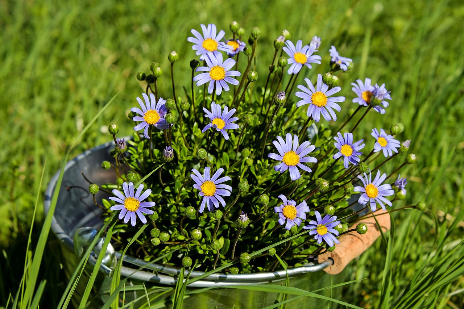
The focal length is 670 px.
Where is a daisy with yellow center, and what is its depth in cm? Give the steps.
Pixel: (292, 155)
Endpoints: (277, 137), (309, 172)
Size in pixels = √((309 - 277)² + (172 - 137)²) = 47 px
Physical size ≈ 3.3 cm
Depth = focal length × physical size / size in pixels = 670 × 3.3 / 47 = 47.0 cm
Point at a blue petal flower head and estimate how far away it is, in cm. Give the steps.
Pixel: (319, 100)
Endpoints: (298, 85), (339, 111)
Size in pixels = √((339 - 298)² + (111 - 85)²) = 49 px
Physical size ≈ 3.5 cm
Depth = focal length × physical size / size in pixels = 670 × 3.5 / 49 = 47.9 cm
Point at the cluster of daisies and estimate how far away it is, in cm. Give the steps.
Pixel: (283, 146)
Endpoints: (135, 128), (406, 142)
Size in pixels = √((406 - 135)² + (142 - 128)²) = 271 px
Physical size ≈ 19.3 cm
Depth = focal length × physical size / size in pixels = 670 × 19.3 / 271 = 47.7 cm
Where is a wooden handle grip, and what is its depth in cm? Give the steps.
Pixel: (355, 242)
Endpoints: (324, 270), (388, 214)
Size in pixels = √((388 - 324)² + (270 - 214)²) = 85 px
Physical size ≈ 6.6 cm
Depth = focal length × physical size / size in pixels = 670 × 6.6 / 85 = 52.0 cm
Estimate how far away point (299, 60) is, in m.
0.515
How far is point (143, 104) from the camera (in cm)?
48.4
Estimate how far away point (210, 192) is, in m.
0.459
